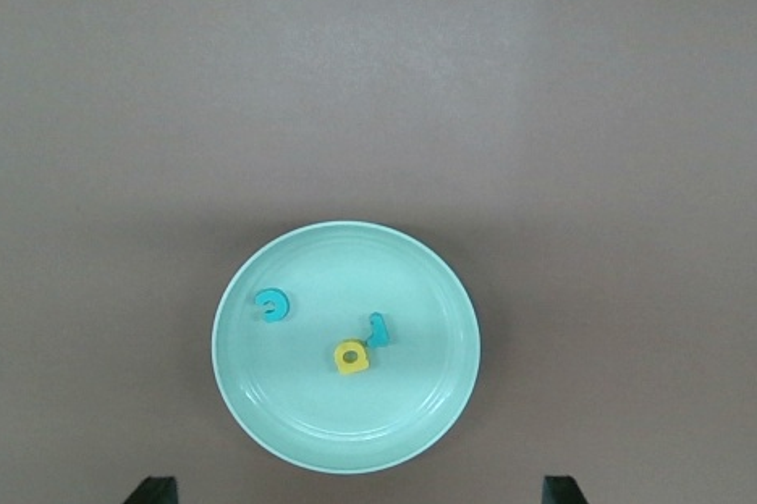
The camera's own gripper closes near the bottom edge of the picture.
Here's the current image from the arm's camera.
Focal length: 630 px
> Check: the green plate at (325, 420) lies to the left of the end effector?
(a) Yes
(b) No
(a)
> What is the forward (approach-axis) distance from the jaw tips to the green plate at (325, 420)?
(a) 0.32 metres
(b) 0.93 metres
(c) 0.55 metres
(d) 1.59 metres
(a)
